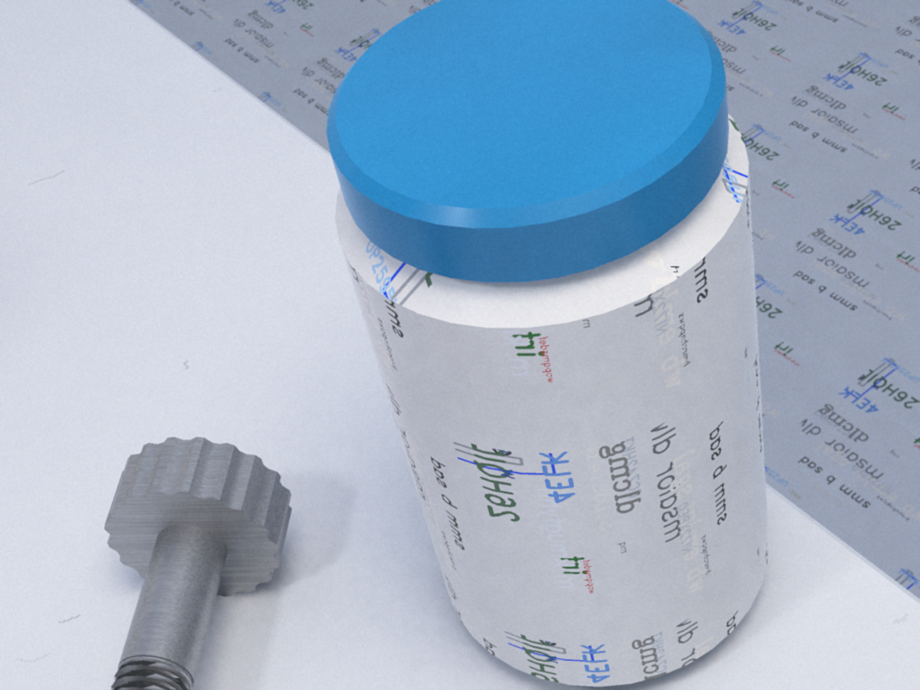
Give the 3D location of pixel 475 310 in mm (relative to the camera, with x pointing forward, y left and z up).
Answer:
(237, -2, 5)

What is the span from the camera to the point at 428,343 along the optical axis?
0.805ft

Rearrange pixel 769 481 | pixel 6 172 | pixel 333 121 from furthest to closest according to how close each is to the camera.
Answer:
1. pixel 769 481
2. pixel 6 172
3. pixel 333 121

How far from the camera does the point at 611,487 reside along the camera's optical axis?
263 millimetres

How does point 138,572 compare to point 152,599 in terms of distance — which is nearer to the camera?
point 152,599

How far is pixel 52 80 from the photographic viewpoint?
50.7 cm

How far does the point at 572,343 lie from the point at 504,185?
0.03 metres

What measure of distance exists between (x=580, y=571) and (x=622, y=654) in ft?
0.09

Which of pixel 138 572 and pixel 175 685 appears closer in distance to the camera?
pixel 175 685

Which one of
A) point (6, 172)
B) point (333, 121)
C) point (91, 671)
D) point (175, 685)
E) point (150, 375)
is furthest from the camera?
point (6, 172)

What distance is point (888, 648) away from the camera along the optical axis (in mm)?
308

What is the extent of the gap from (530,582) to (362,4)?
1.98 meters

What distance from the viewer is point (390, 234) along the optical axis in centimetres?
23.6

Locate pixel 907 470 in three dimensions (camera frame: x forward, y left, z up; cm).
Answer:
(145.8, -42.4, -11.9)

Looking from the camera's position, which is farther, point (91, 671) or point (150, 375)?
point (150, 375)

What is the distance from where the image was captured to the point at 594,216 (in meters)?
0.22

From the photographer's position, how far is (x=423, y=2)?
2163mm

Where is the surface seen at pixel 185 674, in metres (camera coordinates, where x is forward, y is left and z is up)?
(0.307, 0.055, -0.066)

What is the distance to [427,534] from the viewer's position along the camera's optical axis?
34.8 centimetres

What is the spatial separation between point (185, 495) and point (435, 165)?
11.7 cm

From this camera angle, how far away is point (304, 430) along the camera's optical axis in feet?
1.24

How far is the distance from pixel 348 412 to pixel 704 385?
0.461 feet

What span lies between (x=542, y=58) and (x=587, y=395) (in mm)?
55
